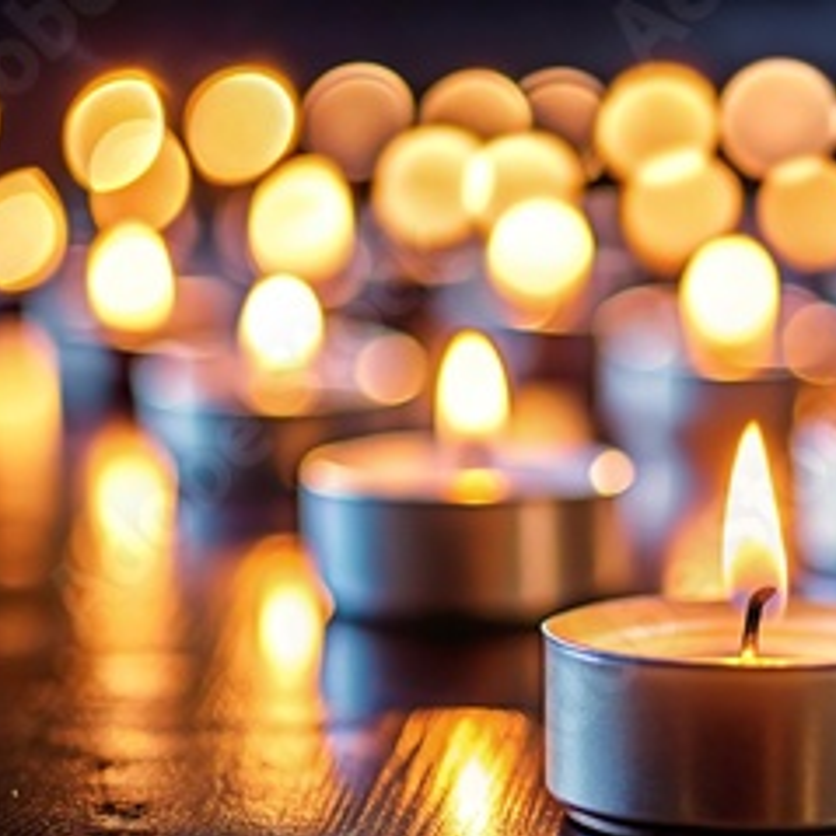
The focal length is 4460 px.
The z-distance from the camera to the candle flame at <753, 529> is 416 mm.
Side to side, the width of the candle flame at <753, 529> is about 5 mm.
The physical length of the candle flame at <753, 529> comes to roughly 18 mm.
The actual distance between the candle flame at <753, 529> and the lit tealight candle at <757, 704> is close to 28 mm.
